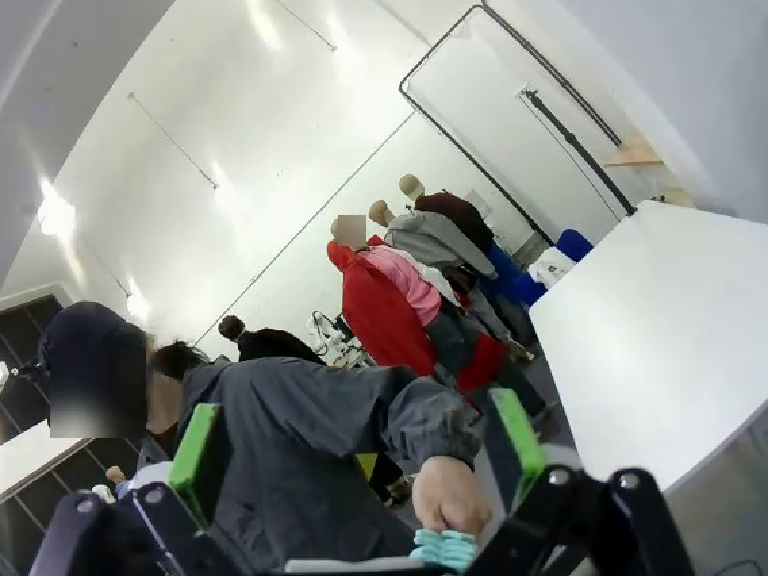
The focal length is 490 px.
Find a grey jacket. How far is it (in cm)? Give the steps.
Pixel: (426, 234)
Edge pixels: (394, 218), (495, 274)
Apparent size = sqrt((495 - 394)^2 + (274 - 218)^2) = 115 px
Actual size ≈ 79.0 cm
Depth = focal length * actual size / apparent size = 490 * 79.0 / 115 = 336.6 cm
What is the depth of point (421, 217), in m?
3.246
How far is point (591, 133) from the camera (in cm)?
315.7
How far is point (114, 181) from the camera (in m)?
5.781
